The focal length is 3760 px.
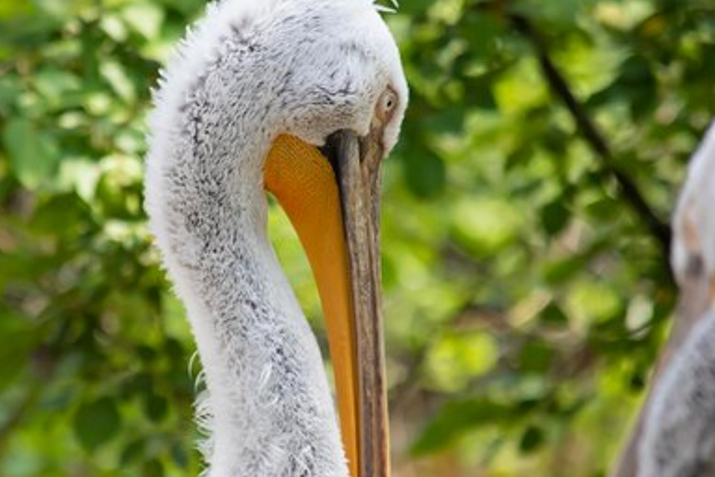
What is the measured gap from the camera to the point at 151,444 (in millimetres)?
9157

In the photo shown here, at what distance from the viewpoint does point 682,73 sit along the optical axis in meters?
9.43

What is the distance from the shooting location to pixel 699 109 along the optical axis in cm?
925

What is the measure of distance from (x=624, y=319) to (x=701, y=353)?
407 centimetres

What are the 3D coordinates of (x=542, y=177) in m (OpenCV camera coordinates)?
(0.49, -0.16, 9.97)

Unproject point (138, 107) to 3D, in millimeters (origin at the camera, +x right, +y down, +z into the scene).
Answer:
(-507, -304, 8701)

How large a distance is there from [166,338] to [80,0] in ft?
4.26

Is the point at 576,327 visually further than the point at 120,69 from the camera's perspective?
Yes

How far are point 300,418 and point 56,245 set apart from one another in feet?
10.2

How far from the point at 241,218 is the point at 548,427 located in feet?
10.3

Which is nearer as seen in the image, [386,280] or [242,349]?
[242,349]

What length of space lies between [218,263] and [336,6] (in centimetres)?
51

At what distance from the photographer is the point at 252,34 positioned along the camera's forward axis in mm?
6762

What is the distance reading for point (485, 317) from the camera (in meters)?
13.9

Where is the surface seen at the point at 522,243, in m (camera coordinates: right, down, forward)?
(0.49, 0.01, 11.22)

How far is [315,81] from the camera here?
6.73 metres

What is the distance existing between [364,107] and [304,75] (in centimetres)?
16

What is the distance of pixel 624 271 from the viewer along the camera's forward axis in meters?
10.7

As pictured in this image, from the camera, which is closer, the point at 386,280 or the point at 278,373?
the point at 278,373

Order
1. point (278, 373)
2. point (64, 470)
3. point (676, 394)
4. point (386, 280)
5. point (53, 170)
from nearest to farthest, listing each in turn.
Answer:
point (676, 394) → point (278, 373) → point (53, 170) → point (386, 280) → point (64, 470)

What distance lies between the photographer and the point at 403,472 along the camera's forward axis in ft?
55.8

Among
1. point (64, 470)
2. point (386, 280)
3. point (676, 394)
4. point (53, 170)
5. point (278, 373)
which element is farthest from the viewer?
point (64, 470)

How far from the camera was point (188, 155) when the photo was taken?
6729 mm
